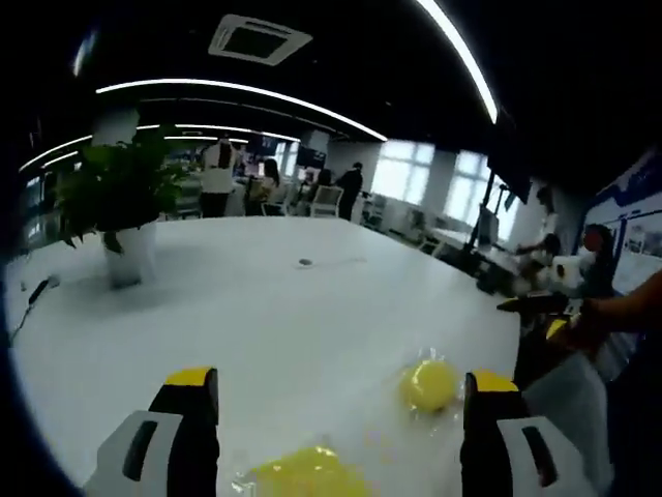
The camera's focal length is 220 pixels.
**Question:** From the camera's point of view, which is nearer: point (179, 366) or point (183, 385)? Reply in plain English.
**Answer:** It looks like point (183, 385) is nearer.

**Question:** So how far away from us is point (234, 407) in this picture? Measure in mm. Reply in plain English.
**Answer:** I'd say 190 millimetres.

**Question:** Checking: how far is point (420, 142) from my camera right now? Measure in mm. Reply in plain English.
**Answer:** About 4236 millimetres.

**Question:** Which lies at the greater depth: point (448, 418) or point (224, 250)? Reply in plain English.
**Answer:** Point (224, 250) is farther.

